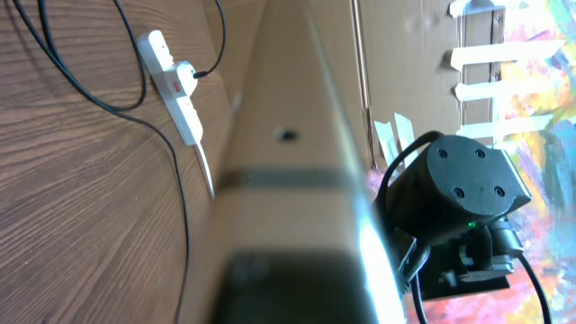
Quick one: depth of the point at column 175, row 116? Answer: About 20.6 inches.
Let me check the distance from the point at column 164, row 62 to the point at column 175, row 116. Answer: About 3.7 inches.
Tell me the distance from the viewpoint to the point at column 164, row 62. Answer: About 18.7 inches.
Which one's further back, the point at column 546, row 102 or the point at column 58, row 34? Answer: The point at column 546, row 102.
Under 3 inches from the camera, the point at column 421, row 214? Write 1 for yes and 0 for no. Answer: 0
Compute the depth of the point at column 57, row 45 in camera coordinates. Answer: About 11.8 inches.
